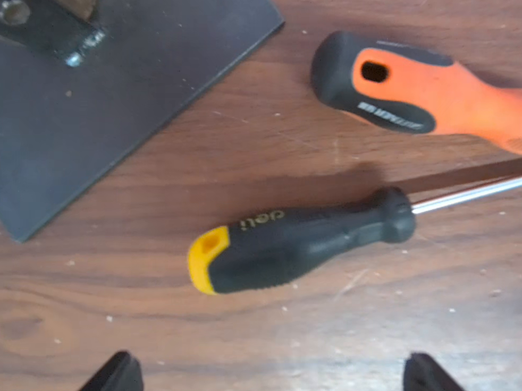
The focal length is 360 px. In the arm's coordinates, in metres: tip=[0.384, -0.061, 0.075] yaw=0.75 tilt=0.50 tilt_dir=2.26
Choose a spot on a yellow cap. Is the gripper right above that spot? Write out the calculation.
Yellow cap: at (211, 243)
Where the gripper would land: (263, 285)
Offset right in the image ≈ -0.020 m
Offset up in the image ≈ 0.021 m
Image right, in the arm's axes = (cos(yaw), sin(yaw)) = (cos(0.75), sin(0.75)) = (0.732, 0.682)
Image up, in the arm's axes = (-sin(yaw), cos(yaw)) = (-0.682, 0.732)
Move = offset right × image right + offset up × image up = -0.020 × (0.732, 0.682) + 0.021 × (-0.682, 0.732) = (-0.029, 0.002) m
Target = tip + move = (0.384, -0.061) + (-0.029, 0.002) = (0.355, -0.059) m
Distance to move = √((-0.029)² + 0.002²) = 0.029 m
Lined up (within 0.02 m)? 0.029 ≥ 0.02, so no
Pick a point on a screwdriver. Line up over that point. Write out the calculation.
Screwdriver: at (400, 86)
Where the gripper would land: (263, 285)
Offset right in the image ≈ 0.046 m
Offset up in the image ≈ 0.073 m
Image right, in the arm's axes = (cos(yaw), sin(yaw)) = (cos(0.75), sin(0.75)) = (0.732, 0.682)
Image up, in the arm's axes = (-sin(yaw), cos(yaw)) = (-0.682, 0.732)
Move = offset right × image right + offset up × image up = 0.046 × (0.732, 0.682) + 0.073 × (-0.682, 0.732) = (-0.016, 0.085) m
Target = tip + move = (0.384, -0.061) + (-0.016, 0.085) = (0.368, 0.024) m
Distance to move = √((-0.016)² + 0.085²) = 0.086 m
Lined up already (within 0.02 m)? 0.086 ≥ 0.02, so no
